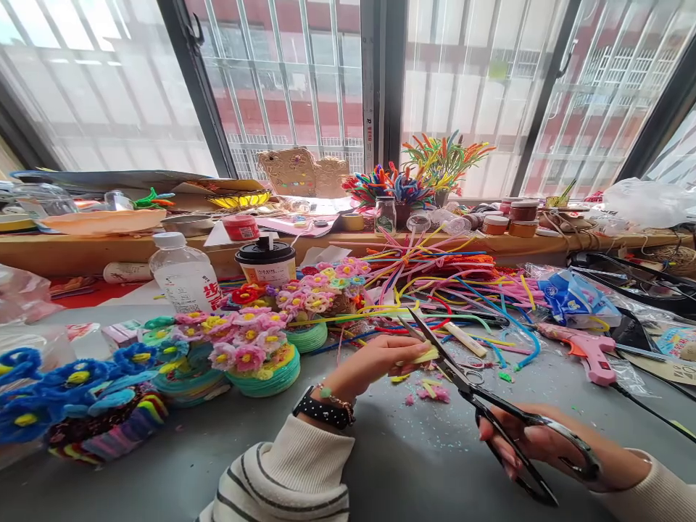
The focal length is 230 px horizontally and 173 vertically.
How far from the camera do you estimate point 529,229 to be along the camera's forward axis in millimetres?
512

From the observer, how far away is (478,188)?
1.052m

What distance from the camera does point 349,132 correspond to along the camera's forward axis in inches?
39.86

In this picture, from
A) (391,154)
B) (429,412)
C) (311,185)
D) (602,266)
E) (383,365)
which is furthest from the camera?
(311,185)

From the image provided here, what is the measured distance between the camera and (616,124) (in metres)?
0.854

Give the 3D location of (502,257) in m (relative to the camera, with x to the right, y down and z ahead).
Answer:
(0.403, -0.011, 0.533)

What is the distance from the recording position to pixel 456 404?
265 millimetres

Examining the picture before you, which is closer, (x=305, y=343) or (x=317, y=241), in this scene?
(x=305, y=343)

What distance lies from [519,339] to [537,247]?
0.356 m

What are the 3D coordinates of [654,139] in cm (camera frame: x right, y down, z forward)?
(145.3, -77.6, 80.7)

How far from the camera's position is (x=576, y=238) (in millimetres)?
511

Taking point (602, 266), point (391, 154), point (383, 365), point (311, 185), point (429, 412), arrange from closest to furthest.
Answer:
1. point (383, 365)
2. point (429, 412)
3. point (602, 266)
4. point (391, 154)
5. point (311, 185)

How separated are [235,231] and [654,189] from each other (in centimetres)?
115.3

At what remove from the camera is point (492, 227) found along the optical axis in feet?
1.811

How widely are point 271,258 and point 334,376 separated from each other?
24.7cm

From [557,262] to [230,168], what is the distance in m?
1.354

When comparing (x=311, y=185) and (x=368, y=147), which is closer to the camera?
(x=368, y=147)

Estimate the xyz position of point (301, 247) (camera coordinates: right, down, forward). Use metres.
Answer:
(-0.103, -0.043, 0.578)

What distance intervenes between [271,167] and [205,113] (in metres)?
0.309

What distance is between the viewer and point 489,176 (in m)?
1.019

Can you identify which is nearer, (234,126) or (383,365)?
(383,365)

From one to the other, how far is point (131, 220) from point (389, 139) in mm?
933

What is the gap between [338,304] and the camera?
41.4 cm
